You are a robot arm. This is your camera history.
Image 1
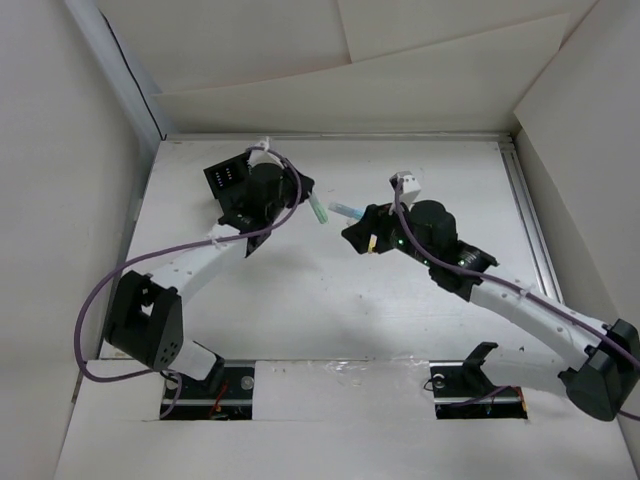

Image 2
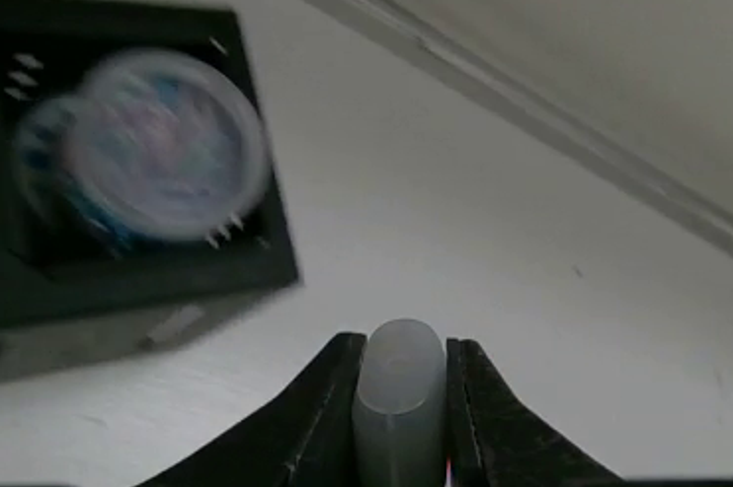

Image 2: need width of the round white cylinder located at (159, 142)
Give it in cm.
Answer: To fit around the round white cylinder located at (159, 142), the fingers should spread 7.6 cm.
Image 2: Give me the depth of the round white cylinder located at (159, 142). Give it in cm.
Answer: The round white cylinder located at (159, 142) is at a depth of 24.3 cm.
